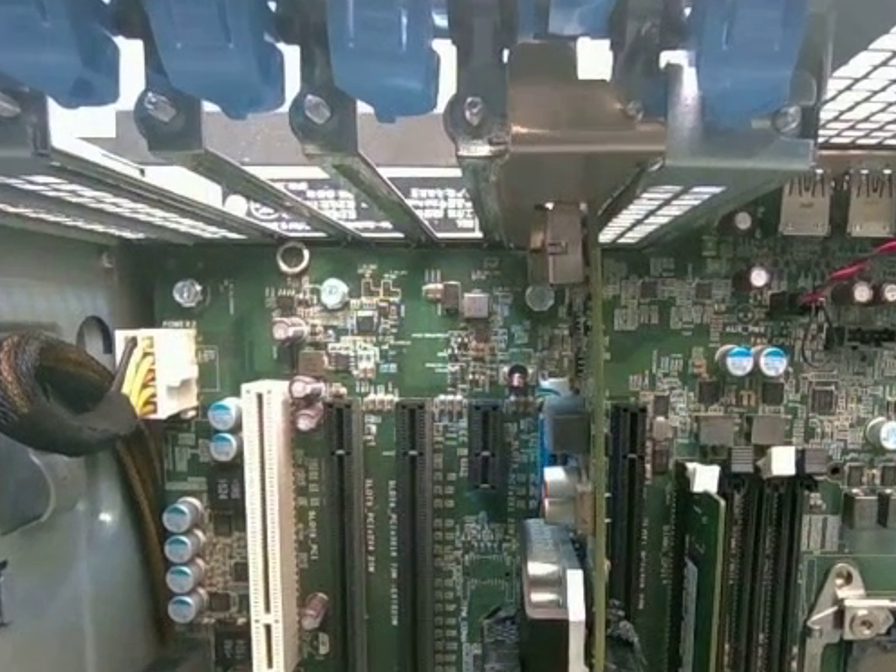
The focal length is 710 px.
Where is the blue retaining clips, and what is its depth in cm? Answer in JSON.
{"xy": [378, 42], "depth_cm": 7.8}
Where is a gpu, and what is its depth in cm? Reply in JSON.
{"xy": [553, 647], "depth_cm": 12.3}
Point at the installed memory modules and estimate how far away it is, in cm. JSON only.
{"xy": [701, 595], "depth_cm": 19.7}
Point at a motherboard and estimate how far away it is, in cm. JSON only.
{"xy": [430, 340], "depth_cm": 20.5}
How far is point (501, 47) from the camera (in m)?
0.090
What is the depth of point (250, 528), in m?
0.199
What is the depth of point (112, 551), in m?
0.196
